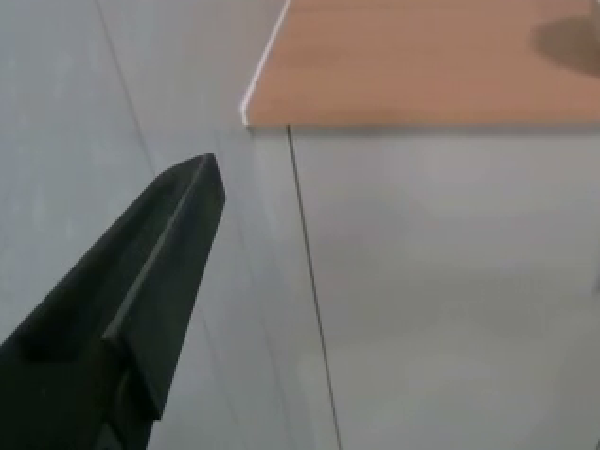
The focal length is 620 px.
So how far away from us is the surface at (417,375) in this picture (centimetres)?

I'd estimate 83.1 centimetres.

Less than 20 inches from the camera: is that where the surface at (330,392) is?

No

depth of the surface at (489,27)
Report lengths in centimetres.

It's 65.2 centimetres away.

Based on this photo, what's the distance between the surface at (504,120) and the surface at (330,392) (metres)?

Roughly 0.533 metres.

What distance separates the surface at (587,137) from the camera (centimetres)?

About 49.9 centimetres.

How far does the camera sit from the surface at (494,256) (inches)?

It's roughly 24.6 inches from the lens.

